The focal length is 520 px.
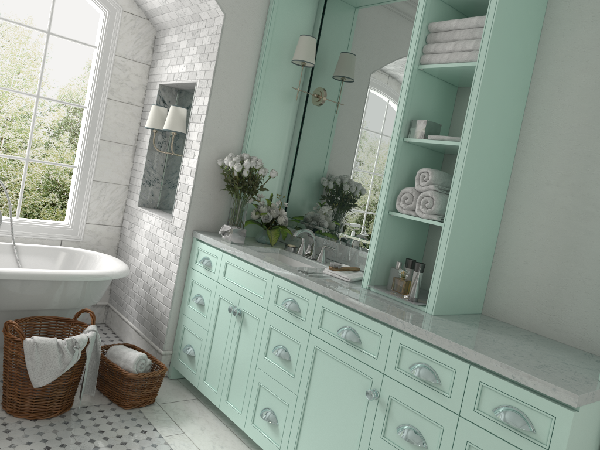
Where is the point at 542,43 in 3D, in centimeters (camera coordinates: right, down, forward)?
(128, -84, 274)

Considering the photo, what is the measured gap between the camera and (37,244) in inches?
172

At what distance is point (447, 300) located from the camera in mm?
2610

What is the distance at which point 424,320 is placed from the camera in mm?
2414

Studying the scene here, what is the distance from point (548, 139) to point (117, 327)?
3.78 metres

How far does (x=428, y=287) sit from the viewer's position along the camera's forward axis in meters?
3.11

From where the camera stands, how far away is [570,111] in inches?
102

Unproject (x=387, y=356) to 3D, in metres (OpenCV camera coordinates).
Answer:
(0.40, 0.70, 2.39)

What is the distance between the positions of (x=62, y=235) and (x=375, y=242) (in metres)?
2.94

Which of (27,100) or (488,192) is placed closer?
(488,192)

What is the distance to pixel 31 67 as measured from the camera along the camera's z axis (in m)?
8.65

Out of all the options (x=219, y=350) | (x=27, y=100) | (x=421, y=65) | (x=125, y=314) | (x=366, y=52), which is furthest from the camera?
(x=27, y=100)

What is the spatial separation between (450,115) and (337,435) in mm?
1903

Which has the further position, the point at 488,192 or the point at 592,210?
the point at 488,192

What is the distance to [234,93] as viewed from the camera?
3.94 m

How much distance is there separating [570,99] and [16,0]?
8.71 metres

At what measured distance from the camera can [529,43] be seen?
8.88 ft

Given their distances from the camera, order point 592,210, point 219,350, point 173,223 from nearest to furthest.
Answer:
point 592,210
point 219,350
point 173,223

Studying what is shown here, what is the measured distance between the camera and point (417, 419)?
223 centimetres

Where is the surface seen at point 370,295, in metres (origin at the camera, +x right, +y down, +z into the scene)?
(0.37, 0.49, 2.74)

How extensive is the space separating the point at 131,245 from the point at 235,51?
194 centimetres

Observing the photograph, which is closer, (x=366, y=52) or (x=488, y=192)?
(x=488, y=192)

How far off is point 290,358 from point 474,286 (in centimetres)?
108
